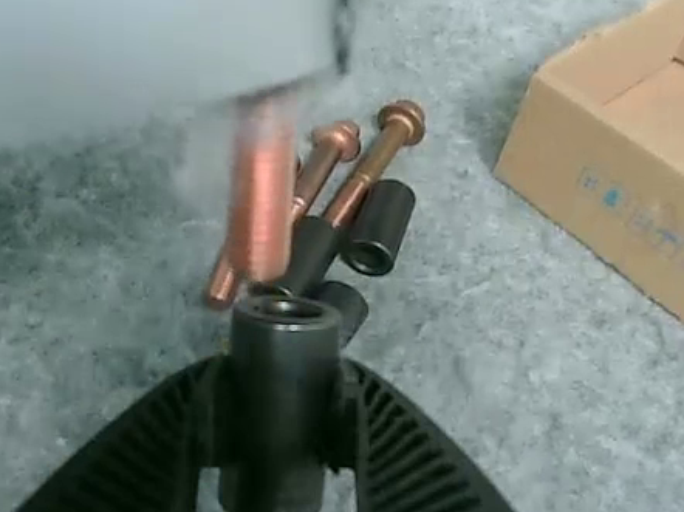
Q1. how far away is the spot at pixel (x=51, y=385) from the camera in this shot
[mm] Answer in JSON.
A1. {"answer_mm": 196}

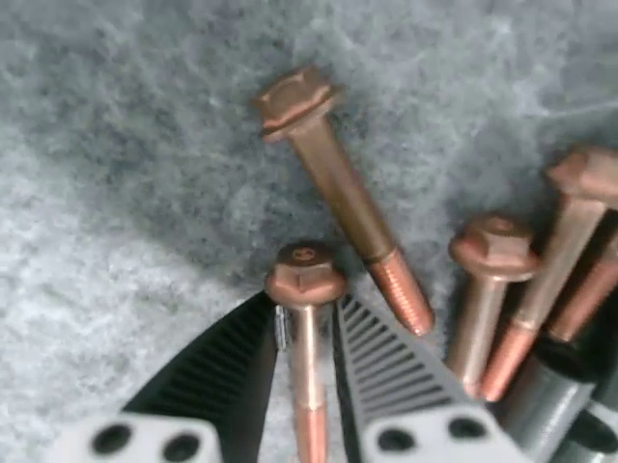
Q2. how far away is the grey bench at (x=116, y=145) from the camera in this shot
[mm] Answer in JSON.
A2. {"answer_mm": 94}

